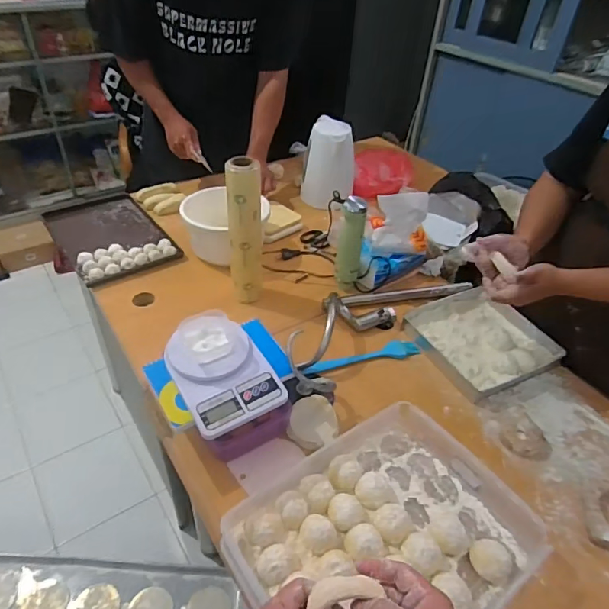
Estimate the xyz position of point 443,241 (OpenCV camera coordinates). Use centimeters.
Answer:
(34.9, -15.8, 119.1)

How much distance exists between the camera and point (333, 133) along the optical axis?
4.145ft

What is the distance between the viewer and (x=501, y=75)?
2.065 m

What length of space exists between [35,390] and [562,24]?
2414 mm

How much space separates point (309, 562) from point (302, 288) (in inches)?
23.49

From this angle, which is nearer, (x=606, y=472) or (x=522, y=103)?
(x=606, y=472)

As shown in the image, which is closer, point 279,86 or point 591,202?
point 591,202

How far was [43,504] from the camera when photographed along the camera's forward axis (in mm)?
1413

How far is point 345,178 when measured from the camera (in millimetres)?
1327

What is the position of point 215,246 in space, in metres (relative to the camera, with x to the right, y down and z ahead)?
(-0.209, -0.136, 1.093)

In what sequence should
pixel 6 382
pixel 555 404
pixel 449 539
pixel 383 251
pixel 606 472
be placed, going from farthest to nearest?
pixel 6 382 → pixel 383 251 → pixel 555 404 → pixel 606 472 → pixel 449 539

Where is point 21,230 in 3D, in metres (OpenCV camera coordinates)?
(-1.500, -0.390, 2.443)

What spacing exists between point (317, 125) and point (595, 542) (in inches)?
43.38

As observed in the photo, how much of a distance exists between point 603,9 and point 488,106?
22.07 inches

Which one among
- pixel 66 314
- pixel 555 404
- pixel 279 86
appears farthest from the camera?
pixel 66 314

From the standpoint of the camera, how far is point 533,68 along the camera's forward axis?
1.948 m

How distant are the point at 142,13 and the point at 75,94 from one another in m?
1.472

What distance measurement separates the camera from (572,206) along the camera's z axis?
913mm

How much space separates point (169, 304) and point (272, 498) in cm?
52.2

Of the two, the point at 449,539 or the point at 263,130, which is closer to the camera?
the point at 449,539

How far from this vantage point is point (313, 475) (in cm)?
70.0

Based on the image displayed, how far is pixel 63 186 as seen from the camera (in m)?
2.541

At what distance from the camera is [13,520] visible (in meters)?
1.348
